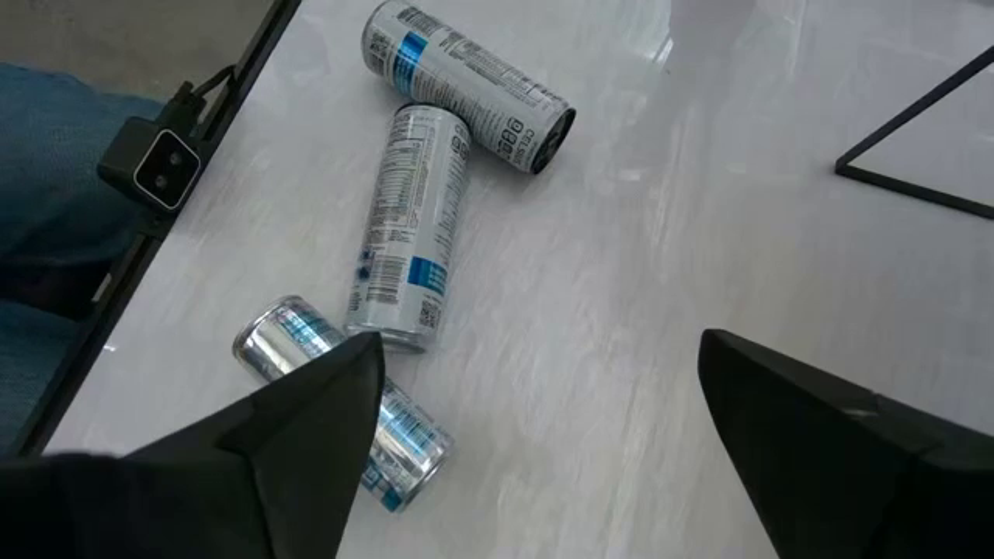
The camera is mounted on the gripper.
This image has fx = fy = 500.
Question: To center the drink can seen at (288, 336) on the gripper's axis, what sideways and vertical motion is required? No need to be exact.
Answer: You'd move 13 centimetres to the left and 8 centimetres down.

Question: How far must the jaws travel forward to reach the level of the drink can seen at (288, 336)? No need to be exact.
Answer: About 17 centimetres, forward only.

